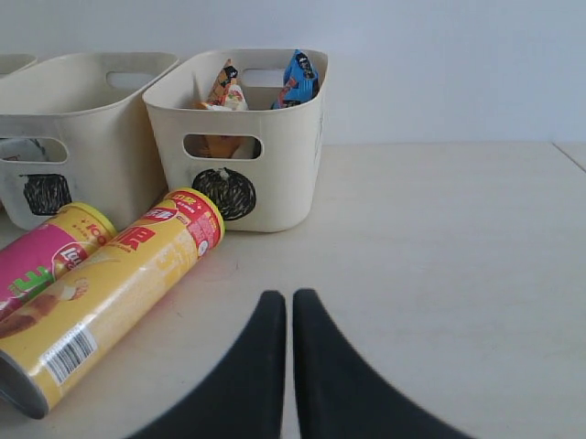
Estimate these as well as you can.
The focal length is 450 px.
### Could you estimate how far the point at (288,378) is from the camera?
104 mm.

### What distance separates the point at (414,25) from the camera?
599 mm.

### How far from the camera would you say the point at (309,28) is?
609 mm.

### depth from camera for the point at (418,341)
359 mm.

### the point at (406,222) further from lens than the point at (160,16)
No.

